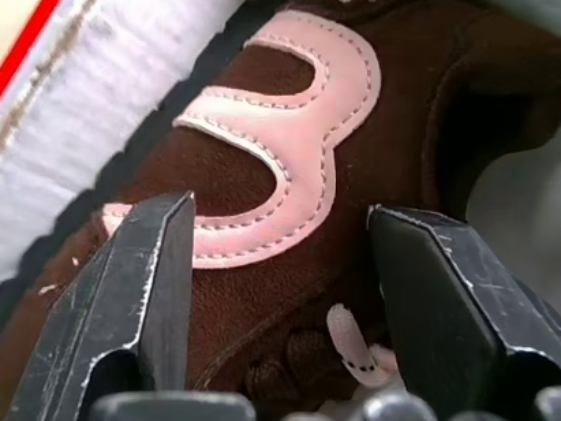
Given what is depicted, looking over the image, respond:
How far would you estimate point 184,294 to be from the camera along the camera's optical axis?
8.8 cm

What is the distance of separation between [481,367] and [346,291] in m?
0.04

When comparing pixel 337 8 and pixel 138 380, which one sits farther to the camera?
pixel 337 8

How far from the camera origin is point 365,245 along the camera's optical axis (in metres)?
0.10

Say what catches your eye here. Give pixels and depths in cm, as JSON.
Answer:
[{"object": "dark brown shoe", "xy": [433, 66], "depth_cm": 11.7}]

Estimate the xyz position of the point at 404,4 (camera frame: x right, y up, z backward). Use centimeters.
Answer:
(2.8, 4.7, -12.5)

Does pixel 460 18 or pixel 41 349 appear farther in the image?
pixel 460 18

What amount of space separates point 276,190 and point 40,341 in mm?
55

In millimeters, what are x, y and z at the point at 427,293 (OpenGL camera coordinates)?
(21, -12, -78)

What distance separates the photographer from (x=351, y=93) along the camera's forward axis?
0.12 metres

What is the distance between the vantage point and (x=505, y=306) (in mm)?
67

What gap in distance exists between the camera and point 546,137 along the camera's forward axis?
12.1cm

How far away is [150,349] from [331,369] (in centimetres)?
4.7

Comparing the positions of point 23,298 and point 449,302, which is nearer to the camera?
point 449,302

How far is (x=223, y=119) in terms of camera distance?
115 mm

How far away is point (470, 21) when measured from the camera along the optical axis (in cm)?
11.9

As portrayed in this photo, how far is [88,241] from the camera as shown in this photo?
11.3cm

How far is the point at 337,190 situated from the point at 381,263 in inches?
0.66
